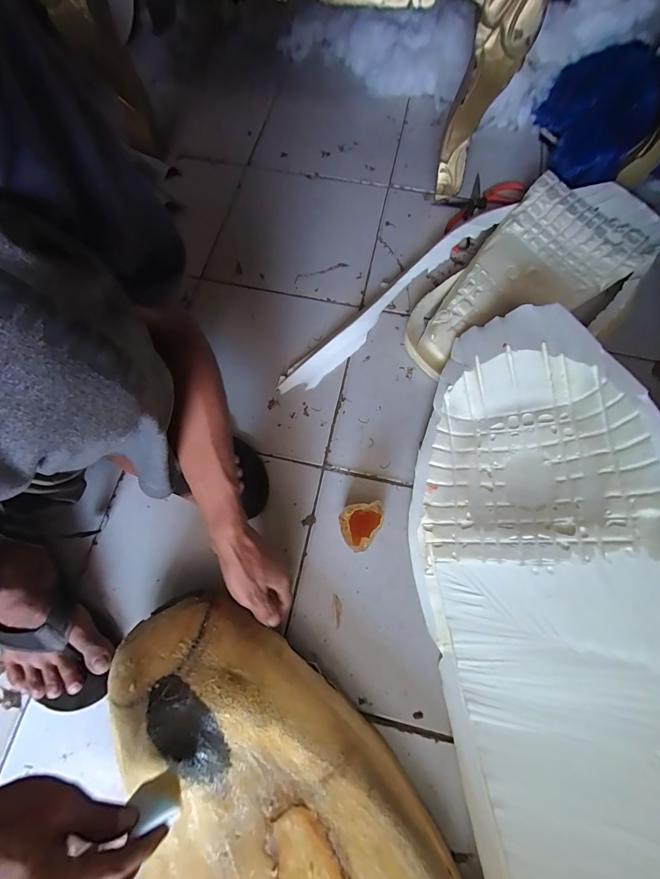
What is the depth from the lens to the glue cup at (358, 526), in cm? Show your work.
Edges: (360, 503), (360, 551)
True size across the view ~ 6.6 cm
Size in the image = 551 - 503 = 48 px
Focal length ~ 360 px
Distance = focal length * true size / size in the image = 360 * 6.6 / 48 = 49.5 cm
